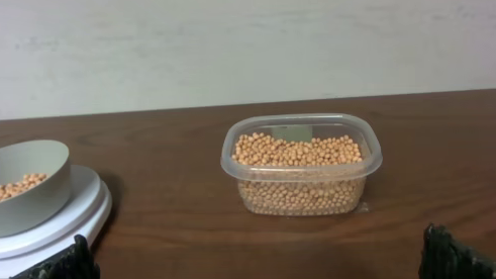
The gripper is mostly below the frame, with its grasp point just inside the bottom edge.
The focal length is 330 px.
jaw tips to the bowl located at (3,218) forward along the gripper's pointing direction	6.4 in
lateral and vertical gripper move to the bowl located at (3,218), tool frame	8.6 in left and 4.0 in down
